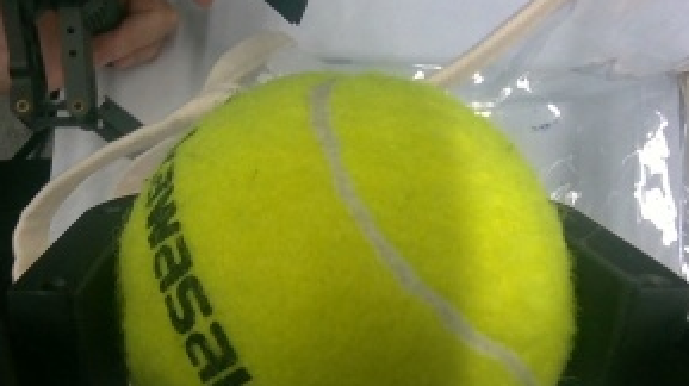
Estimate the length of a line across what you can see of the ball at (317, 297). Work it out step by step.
Actual size ≈ 6.5 cm
Edge pixels: (120, 297), (570, 297)
Size in the image = 570 - 120 = 450 px
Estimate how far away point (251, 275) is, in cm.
6.4
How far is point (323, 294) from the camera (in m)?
0.062
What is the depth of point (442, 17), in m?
0.329
